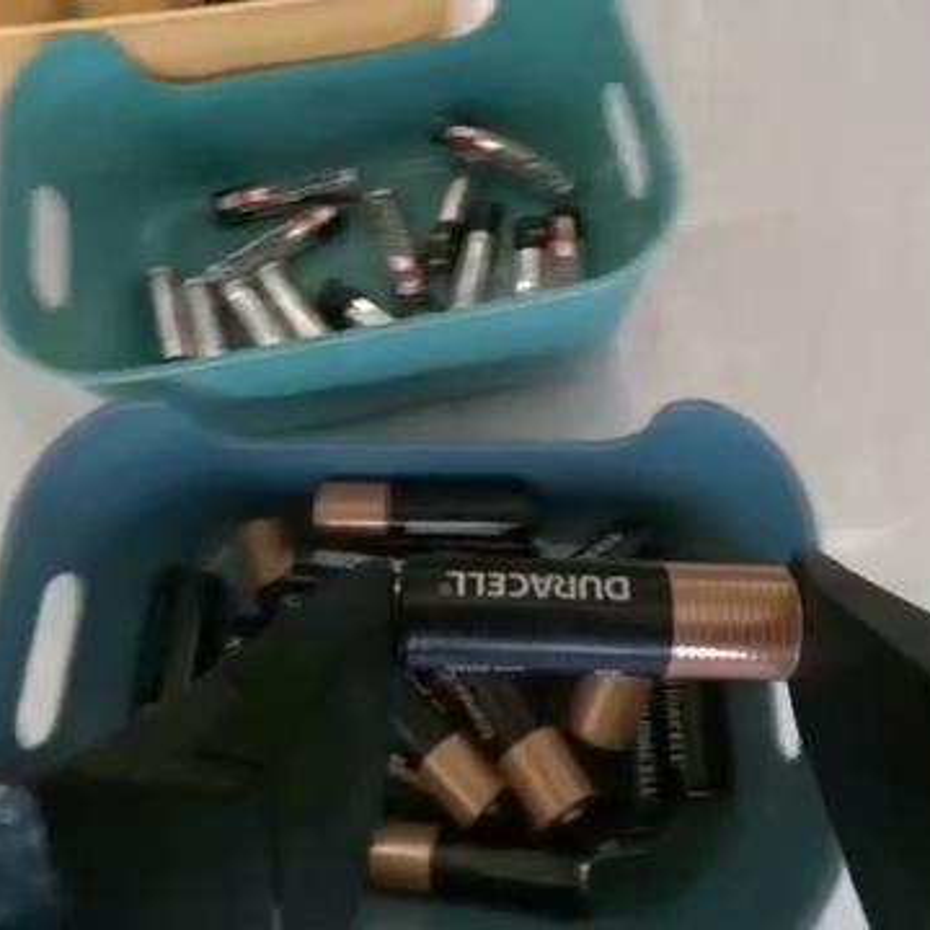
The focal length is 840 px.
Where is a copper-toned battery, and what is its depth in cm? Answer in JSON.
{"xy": [502, 616], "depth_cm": 9.9}
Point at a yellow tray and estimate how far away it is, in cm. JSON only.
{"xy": [197, 42], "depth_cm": 21.6}
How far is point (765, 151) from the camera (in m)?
0.272
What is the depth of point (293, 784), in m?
0.065
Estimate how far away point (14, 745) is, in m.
0.159
